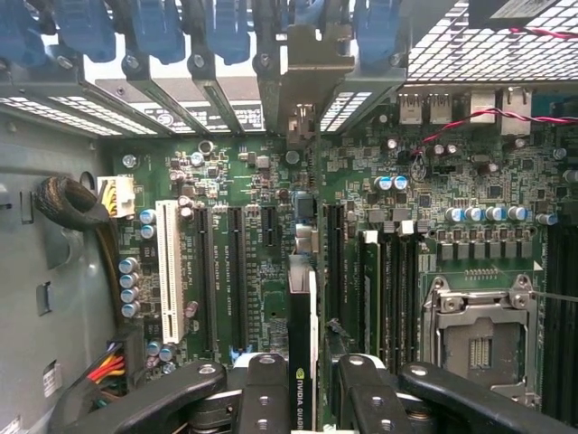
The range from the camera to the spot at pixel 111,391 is 0.196 metres.
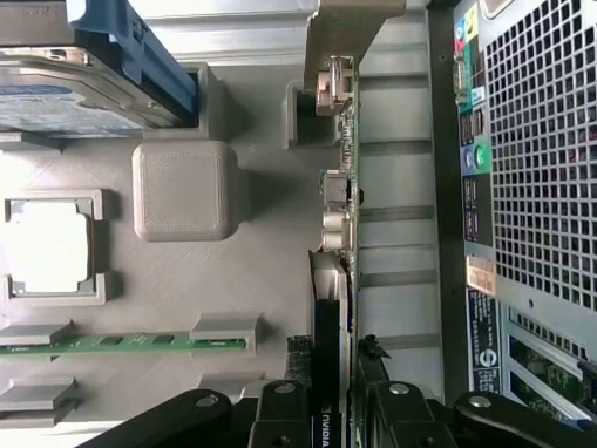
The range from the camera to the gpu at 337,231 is 0.153 metres.
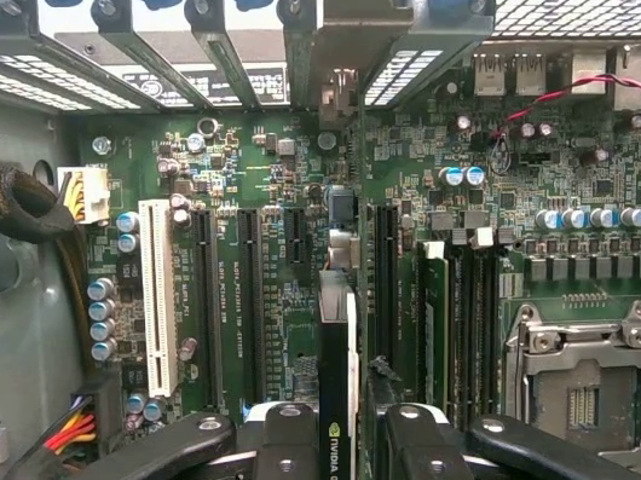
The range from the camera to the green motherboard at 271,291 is 0.219 metres.
